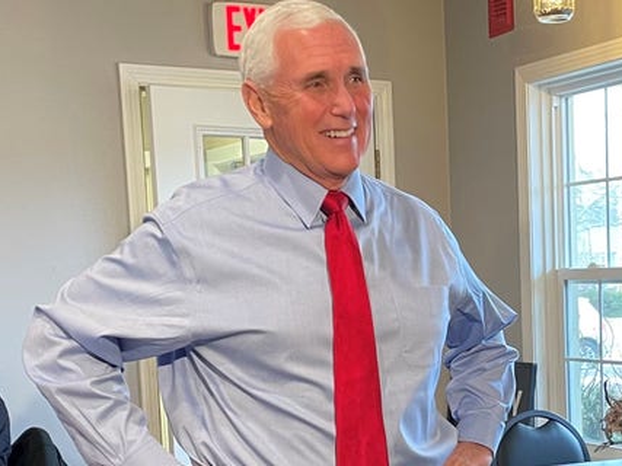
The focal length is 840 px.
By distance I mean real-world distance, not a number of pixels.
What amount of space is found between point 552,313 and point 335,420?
2.37m

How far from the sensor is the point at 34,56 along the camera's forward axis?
3035 millimetres

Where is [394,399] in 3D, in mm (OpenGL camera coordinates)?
(120, -241, -1216)

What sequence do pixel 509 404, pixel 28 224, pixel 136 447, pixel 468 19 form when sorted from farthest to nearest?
pixel 468 19 > pixel 28 224 > pixel 509 404 > pixel 136 447

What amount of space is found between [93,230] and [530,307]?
1.72m

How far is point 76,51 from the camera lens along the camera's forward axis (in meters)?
3.10

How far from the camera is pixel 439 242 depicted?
53.7 inches

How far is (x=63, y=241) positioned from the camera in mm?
3089

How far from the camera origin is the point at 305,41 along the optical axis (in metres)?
1.18

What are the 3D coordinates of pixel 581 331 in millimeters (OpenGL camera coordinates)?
(1058, -384, -3249)

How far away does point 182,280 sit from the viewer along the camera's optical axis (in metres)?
1.17

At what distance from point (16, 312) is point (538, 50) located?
7.11 ft

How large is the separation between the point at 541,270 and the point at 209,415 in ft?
7.83

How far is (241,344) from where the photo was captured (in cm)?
117

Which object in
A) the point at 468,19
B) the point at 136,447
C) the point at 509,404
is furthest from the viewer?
the point at 468,19

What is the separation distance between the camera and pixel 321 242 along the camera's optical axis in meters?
1.22

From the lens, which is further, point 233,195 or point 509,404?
point 509,404

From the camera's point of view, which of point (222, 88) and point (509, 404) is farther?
point (222, 88)

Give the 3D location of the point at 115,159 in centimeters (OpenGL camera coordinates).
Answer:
(-72, 27, -316)

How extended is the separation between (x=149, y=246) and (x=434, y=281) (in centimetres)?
44

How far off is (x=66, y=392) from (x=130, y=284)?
0.54 feet

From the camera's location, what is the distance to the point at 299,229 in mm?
1225

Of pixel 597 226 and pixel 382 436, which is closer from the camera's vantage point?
pixel 382 436
